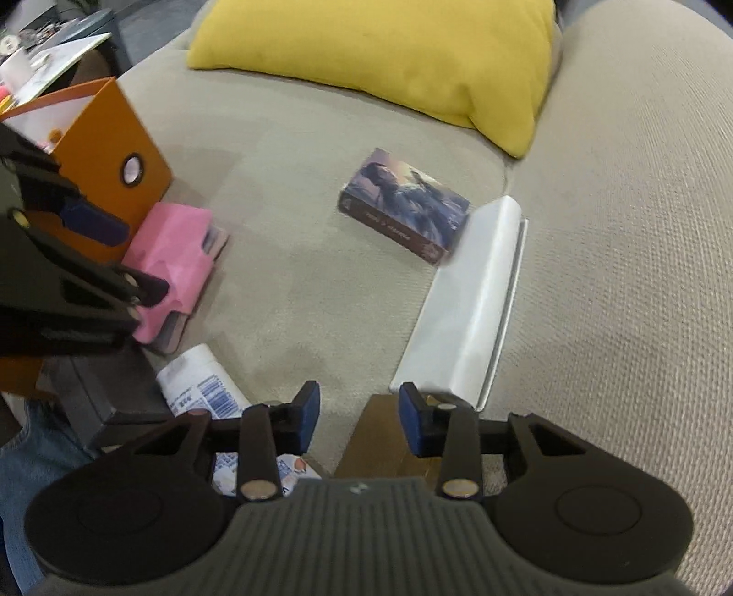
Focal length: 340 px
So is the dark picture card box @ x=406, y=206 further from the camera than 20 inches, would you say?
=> No
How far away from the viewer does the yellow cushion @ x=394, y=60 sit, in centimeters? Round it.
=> Roughly 28 centimeters from the viewpoint.
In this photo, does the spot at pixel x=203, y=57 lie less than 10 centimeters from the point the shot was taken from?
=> No
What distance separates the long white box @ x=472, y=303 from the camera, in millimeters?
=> 206 millimeters, roughly.
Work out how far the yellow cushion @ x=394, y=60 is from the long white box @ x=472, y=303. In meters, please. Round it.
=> Somewhere around 0.26 meters.
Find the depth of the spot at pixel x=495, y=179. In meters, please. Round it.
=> Maybe 0.30 meters.
